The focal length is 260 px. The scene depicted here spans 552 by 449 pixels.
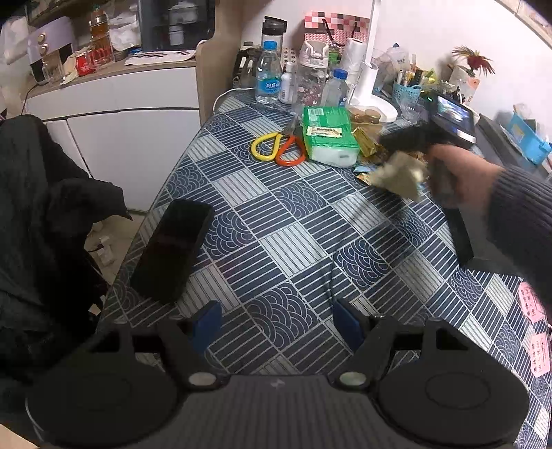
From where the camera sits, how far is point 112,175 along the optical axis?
1.007 meters

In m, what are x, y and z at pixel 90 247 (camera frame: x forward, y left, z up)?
(1.178, 1.056, -0.028)

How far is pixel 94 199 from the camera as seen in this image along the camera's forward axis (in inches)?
14.77

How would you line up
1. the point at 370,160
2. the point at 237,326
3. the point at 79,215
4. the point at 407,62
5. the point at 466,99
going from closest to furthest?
the point at 237,326 → the point at 79,215 → the point at 370,160 → the point at 407,62 → the point at 466,99

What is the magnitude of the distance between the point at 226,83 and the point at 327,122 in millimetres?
522

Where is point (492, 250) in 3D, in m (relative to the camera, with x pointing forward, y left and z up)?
(0.375, -0.428, -0.016)

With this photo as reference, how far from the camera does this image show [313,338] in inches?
12.42

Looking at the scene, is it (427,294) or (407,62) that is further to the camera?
(407,62)

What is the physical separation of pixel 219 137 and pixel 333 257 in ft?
1.200

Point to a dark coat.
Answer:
(41, 207)

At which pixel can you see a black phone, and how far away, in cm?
[172, 251], 35.3 cm

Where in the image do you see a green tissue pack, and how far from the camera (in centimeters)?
[328,137], 46.6 centimeters

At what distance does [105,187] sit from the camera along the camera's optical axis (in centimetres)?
41.3

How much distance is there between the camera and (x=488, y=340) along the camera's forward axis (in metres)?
0.314

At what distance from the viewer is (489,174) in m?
0.214

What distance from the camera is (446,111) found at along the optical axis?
0.957 feet

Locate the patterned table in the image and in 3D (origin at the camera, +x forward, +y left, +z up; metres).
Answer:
(276,241), at (0.393, 0.001, 0.000)

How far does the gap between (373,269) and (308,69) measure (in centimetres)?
46.8

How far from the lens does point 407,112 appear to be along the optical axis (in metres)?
0.678

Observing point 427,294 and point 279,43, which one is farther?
point 279,43

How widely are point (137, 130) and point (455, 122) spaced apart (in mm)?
956

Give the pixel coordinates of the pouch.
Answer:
[400, 174]
